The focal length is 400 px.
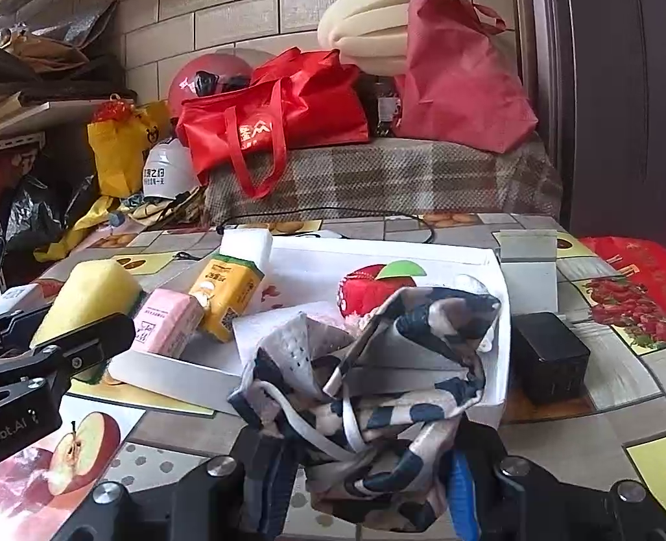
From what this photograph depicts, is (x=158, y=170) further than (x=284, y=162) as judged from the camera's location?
Yes

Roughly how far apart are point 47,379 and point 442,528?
7.32 inches

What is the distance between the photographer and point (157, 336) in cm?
28.4

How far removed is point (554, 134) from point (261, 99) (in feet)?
2.05

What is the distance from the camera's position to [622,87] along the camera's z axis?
1.900ft

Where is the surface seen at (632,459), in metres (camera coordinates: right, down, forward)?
(0.173, 0.110, 0.165)

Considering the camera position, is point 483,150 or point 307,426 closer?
point 307,426

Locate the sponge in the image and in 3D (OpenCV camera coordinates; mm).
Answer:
(88, 299), at (-121, 13, 170)

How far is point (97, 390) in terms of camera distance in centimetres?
28.4

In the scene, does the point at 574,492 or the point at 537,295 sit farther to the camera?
the point at 537,295

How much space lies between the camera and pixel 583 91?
1.987 feet

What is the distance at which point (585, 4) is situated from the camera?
1.770 ft

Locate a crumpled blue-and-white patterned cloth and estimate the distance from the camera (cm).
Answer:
(373, 380), 9.3 cm

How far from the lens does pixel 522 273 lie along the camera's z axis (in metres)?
0.34

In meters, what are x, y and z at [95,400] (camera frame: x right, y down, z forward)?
(-0.194, 0.101, 0.270)

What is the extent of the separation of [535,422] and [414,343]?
0.19m

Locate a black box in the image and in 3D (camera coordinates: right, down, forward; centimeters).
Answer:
(552,357), at (13.8, 5.5, 22.2)

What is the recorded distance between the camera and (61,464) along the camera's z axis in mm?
202

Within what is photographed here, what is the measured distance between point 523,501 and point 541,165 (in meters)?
0.74

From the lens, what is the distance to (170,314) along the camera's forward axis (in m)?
0.30

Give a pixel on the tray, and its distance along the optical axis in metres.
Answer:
[166,364], 0.250 metres
